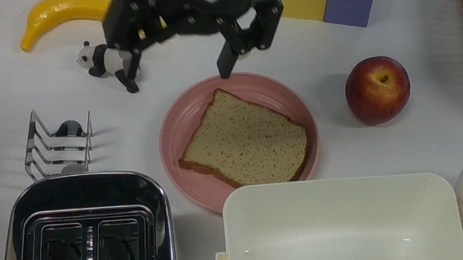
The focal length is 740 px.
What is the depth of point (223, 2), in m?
0.572
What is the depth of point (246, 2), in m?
0.591
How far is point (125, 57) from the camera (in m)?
0.644
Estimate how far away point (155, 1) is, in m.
0.599
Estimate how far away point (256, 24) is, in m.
0.677
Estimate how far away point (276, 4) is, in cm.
63.2
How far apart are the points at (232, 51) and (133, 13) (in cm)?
11.6
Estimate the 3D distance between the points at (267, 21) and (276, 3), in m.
0.021
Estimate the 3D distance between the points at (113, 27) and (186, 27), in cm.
6.3
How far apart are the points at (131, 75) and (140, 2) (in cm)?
9.4
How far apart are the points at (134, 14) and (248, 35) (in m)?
0.121
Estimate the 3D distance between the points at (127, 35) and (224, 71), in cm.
11.7
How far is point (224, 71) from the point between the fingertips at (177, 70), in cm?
4.4
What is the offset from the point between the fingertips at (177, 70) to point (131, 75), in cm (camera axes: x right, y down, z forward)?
-3.7, 0.9, -2.9
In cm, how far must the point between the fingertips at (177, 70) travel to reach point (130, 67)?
5.3
